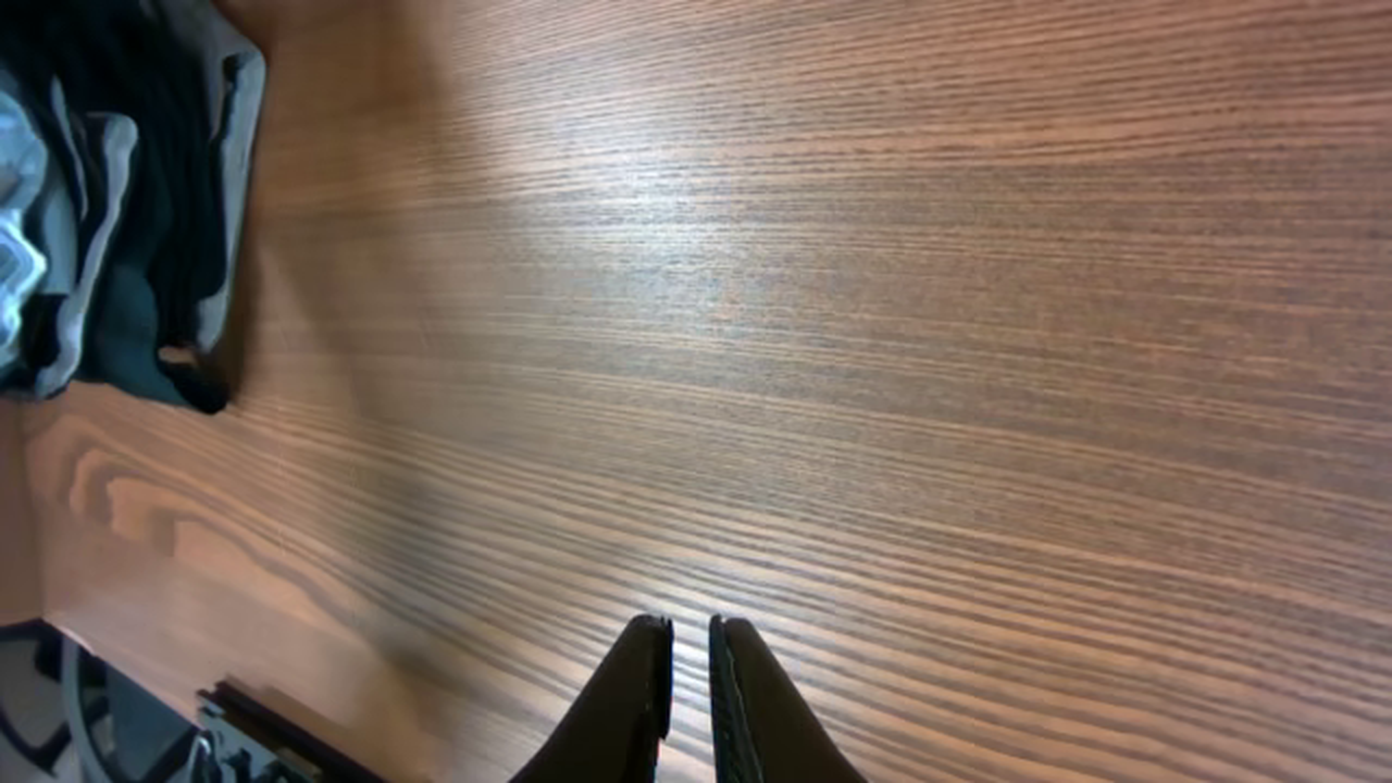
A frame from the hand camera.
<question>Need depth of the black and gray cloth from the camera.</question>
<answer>0.391 m</answer>
